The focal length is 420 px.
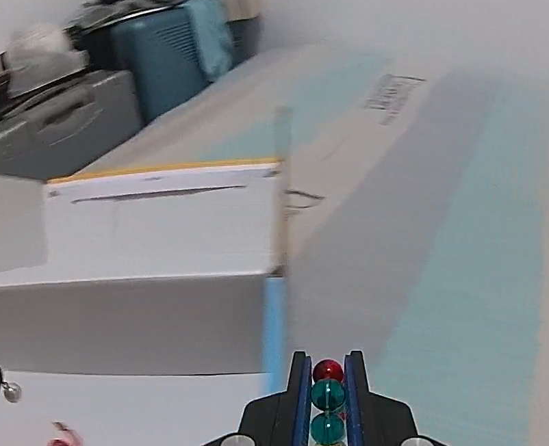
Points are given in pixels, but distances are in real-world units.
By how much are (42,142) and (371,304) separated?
760 mm

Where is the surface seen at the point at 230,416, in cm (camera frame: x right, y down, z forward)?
(-4.1, 16.2, 32.9)

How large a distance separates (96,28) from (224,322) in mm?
965

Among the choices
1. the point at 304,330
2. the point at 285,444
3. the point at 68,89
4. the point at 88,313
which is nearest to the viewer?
the point at 285,444

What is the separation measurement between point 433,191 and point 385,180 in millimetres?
80

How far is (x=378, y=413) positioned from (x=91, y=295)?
0.287 meters

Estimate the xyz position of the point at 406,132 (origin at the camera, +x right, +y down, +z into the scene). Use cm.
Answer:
(26.1, -18.7, 80.9)

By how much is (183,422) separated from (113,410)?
2.83 inches

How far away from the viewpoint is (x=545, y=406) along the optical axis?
11.42 inches

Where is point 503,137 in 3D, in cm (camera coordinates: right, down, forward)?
(45.9, -18.5, 75.8)

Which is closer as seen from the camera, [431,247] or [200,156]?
[431,247]

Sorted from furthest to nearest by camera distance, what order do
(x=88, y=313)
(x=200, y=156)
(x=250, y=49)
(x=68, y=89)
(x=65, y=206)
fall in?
(x=250, y=49) > (x=68, y=89) > (x=200, y=156) > (x=65, y=206) > (x=88, y=313)

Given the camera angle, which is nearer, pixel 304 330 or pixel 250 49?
pixel 304 330

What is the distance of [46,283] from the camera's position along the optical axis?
309mm

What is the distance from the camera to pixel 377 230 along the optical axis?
1.784 feet

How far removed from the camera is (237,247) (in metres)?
0.527

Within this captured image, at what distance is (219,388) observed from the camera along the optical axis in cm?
35.4

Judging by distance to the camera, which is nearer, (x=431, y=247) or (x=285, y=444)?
(x=285, y=444)

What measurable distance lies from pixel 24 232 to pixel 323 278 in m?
0.393

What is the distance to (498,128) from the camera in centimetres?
79.3

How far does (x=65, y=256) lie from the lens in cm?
54.2

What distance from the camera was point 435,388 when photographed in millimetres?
329

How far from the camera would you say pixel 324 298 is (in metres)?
0.444
